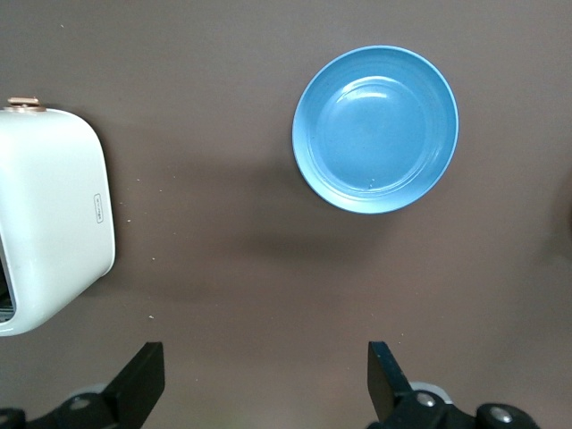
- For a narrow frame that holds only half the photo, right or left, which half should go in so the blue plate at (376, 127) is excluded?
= left
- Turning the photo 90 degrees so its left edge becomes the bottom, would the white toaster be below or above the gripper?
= below
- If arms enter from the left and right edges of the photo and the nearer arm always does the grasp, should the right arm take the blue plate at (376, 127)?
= yes
